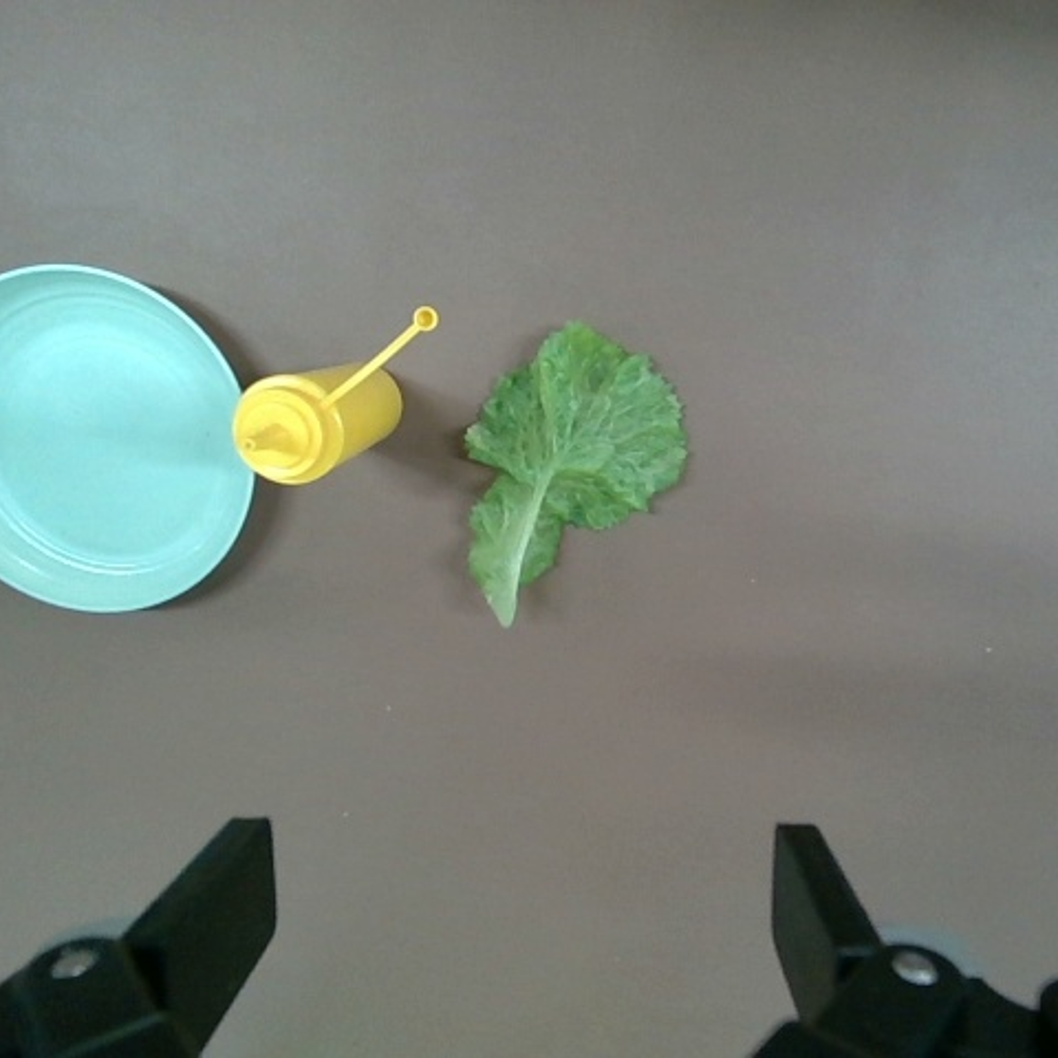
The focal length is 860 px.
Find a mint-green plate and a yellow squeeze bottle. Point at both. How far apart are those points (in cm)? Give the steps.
Mint-green plate: at (69, 402), depth ≈ 49.6 cm
Yellow squeeze bottle: at (300, 424), depth ≈ 35.3 cm
Offset in the image plane ≈ 18.8 cm
Depth offset = 49.6 - 35.3 = 14.3 cm
Total distance = √(offset in the image plane² + depth offset²) = √(18.8² + 14.3²) = 23.6 cm
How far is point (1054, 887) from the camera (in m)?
0.57
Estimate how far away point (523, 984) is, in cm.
59.4
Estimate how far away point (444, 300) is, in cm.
48.8
